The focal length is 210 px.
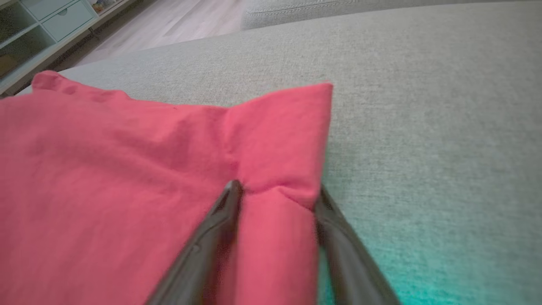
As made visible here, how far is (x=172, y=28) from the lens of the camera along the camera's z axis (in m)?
1.49

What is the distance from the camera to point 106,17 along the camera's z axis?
172.4 centimetres

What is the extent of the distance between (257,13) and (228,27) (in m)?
1.02

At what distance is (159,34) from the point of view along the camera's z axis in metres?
1.49

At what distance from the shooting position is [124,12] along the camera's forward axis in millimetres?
2201

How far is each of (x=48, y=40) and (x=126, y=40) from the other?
533mm

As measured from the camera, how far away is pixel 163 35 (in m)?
1.45

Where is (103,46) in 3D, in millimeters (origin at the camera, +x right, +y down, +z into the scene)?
(-1407, -1029, 1687)

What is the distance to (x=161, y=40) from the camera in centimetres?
139.9

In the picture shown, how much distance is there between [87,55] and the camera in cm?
166.8

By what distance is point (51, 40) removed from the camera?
56.23 inches

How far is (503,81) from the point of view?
0.10 meters

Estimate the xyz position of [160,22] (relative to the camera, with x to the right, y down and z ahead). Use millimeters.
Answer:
(-911, -1210, 1672)

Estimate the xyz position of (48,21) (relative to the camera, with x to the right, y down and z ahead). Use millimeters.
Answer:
(-1569, -1039, 1343)
